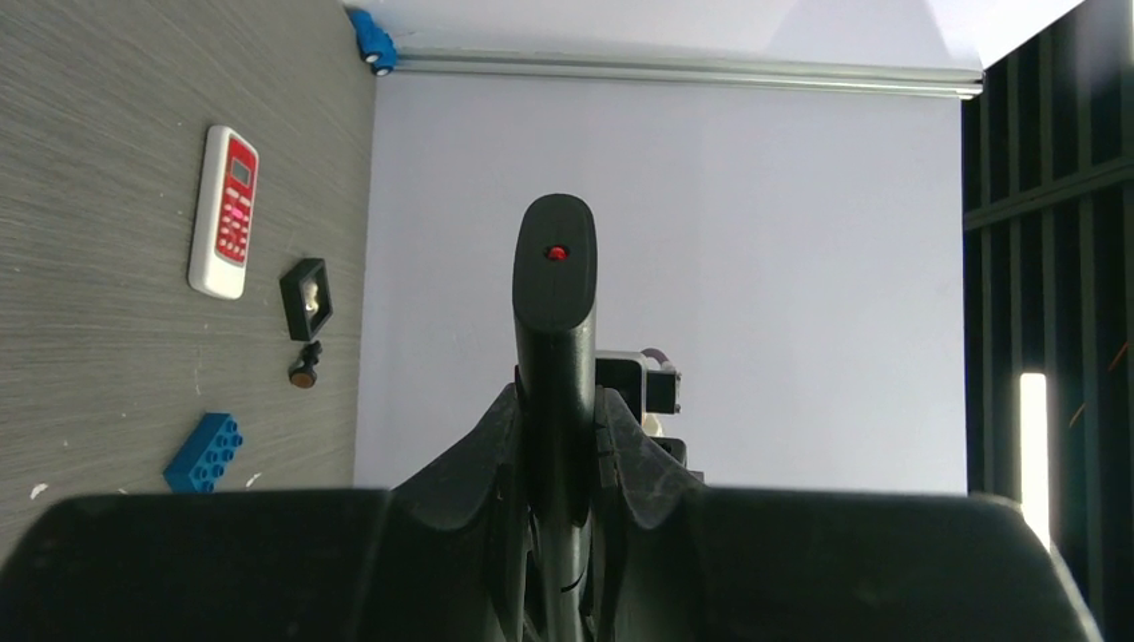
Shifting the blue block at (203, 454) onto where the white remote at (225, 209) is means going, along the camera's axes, 0 inches to the right, 7 inches up and 1 inch forward.
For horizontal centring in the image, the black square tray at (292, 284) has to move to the right.
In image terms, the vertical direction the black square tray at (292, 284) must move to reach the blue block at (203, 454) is down.
